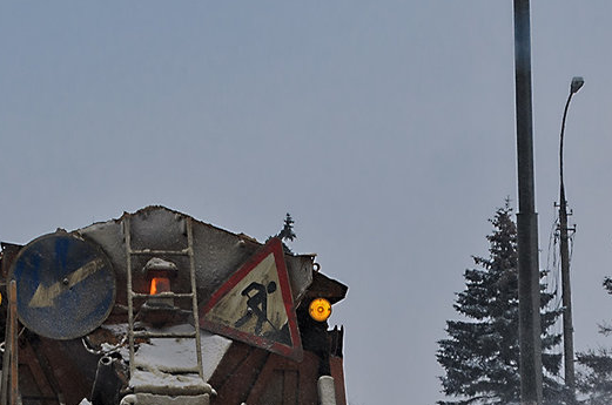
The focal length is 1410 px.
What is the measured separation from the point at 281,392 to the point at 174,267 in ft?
3.85

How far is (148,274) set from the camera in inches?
389

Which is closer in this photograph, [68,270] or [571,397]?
[68,270]

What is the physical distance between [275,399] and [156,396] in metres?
1.19

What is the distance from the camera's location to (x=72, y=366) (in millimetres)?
9592

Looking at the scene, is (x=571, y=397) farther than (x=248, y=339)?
Yes

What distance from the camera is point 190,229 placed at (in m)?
10.1

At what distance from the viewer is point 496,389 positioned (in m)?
40.2

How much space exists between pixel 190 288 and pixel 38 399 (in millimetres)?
1276

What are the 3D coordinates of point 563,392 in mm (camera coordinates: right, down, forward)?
(7262, 5375, 39462)

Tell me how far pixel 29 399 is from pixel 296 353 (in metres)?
1.86

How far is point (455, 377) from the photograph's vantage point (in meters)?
40.9

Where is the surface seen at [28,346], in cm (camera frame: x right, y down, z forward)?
(-186, 97, 961)

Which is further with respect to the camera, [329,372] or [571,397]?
[571,397]

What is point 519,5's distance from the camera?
16043 millimetres

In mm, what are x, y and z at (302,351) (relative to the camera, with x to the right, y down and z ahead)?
(-25, 1070, 10136)

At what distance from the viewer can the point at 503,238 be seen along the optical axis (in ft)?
135

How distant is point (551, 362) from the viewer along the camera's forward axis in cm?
4094

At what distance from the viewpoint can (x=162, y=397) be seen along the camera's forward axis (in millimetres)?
9089

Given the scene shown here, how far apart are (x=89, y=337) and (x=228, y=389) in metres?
1.01

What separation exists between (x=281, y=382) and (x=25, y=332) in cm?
181
